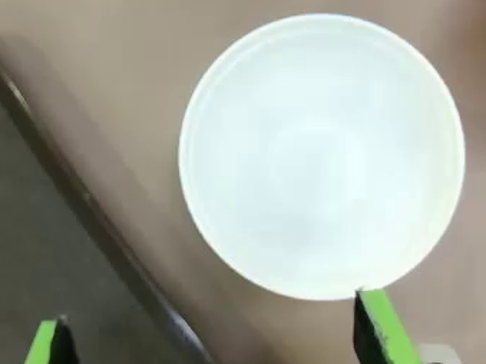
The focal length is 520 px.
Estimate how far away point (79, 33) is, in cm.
27.6
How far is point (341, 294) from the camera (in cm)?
17.7
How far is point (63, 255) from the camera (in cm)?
24.6
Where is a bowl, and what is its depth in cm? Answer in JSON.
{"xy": [321, 152], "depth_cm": 21.9}
